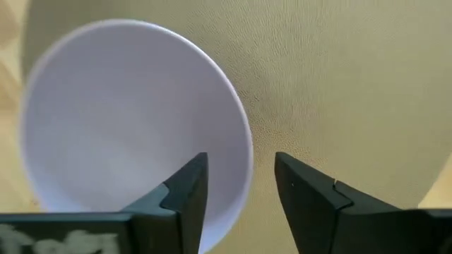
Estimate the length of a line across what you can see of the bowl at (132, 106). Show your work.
Actual size ≈ 15.2 cm
Edges: (25, 97), (251, 158)
Apparent size = √((251 − 25)² + (158 − 97)²) = 234 px
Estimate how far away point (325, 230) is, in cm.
6.5
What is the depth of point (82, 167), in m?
0.170
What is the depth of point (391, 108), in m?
0.175
